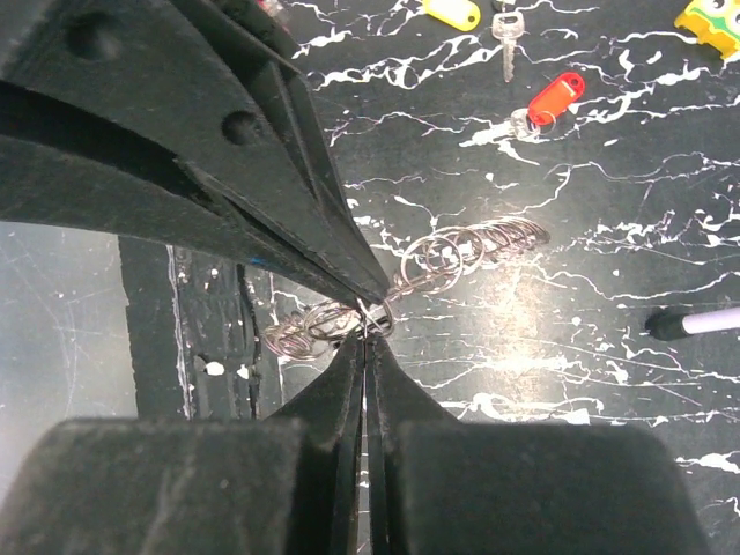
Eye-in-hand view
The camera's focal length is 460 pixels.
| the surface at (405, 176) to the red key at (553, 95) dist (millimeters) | 132 |
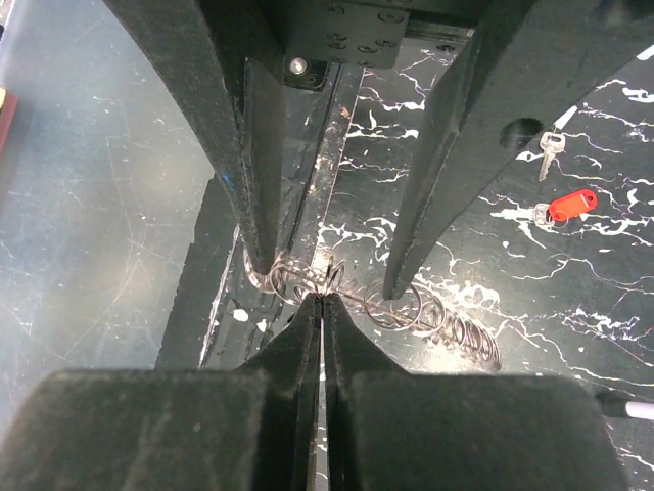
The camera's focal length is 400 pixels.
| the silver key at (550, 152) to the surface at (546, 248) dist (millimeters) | 102 |
